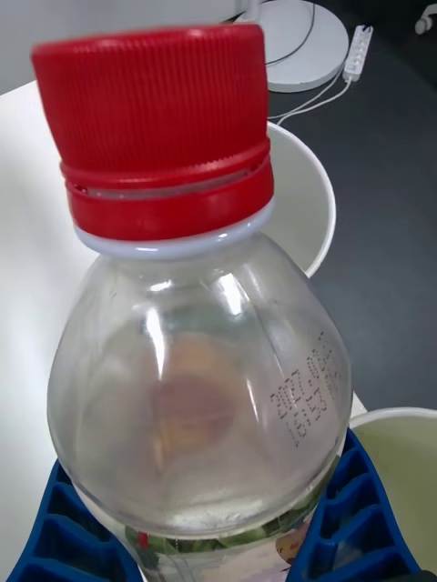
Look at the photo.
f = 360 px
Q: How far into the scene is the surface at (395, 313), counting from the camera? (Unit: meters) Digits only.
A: 1.23
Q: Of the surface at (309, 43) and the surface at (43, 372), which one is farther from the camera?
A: surface at (309, 43)
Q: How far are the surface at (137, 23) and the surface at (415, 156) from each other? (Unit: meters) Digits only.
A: 1.33
